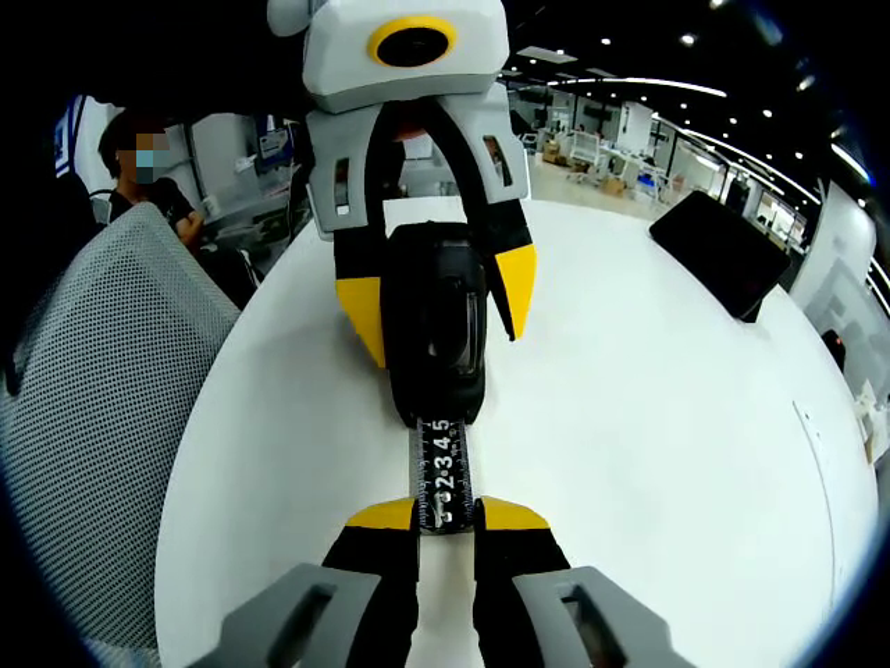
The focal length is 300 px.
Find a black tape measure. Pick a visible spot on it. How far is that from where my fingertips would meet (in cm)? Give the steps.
Where the fingertips would meet: pixel (457, 487), depth ≈ 12.5 cm
Black tape measure: pixel (442, 465), depth ≈ 12.4 cm
Ahead = object depth - fingertip depth = 12.4 - 12.5 = -0.1 cm
Right of the fingertips ≈ -0.7 cm
Down from the fingertips ≈ -1.2 cm
Straight-line distance = sqrt(ahead^2 + right^2 + down^2) = sqrt((-0.1)^2 + (-0.7)^2 + (-1.2)^2) = 1.4 cm
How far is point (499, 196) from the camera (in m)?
0.119
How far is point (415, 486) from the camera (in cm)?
13.5
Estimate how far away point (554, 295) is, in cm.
24.5
